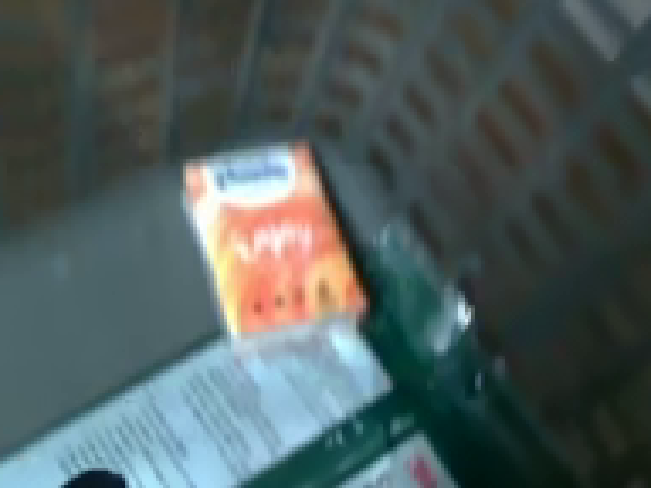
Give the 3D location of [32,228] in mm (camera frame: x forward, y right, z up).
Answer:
(423, -106, 7)

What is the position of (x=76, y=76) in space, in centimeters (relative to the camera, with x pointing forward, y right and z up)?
(35.9, -7.8, 5.4)

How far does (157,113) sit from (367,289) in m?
0.106

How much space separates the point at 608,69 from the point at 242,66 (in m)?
0.147

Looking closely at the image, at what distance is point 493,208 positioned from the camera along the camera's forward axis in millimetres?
399

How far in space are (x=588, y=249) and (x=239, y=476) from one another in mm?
146

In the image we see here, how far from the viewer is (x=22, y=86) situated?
13.73 inches

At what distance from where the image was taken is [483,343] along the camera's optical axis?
0.433m

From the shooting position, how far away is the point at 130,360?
0.419 meters

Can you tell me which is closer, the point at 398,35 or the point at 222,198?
the point at 398,35

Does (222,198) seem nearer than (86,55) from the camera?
No

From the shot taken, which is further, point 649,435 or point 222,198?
point 222,198

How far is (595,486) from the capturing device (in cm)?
41.0

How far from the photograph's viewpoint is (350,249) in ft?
1.459

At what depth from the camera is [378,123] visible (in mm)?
433

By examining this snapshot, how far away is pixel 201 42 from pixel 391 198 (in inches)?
4.22

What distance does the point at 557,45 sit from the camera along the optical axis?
0.338 metres

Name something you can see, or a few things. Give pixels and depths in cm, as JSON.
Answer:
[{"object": "small orange box", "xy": [272, 242], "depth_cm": 41.6}]
